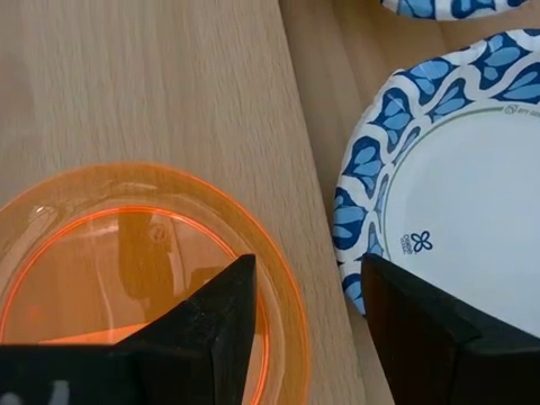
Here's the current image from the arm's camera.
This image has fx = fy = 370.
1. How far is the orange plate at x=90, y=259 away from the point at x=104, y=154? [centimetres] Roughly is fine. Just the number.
5
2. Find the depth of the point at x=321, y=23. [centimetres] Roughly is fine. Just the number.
22
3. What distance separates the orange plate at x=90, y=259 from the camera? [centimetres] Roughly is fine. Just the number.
17
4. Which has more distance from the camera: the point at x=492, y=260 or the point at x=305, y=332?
point at x=492, y=260
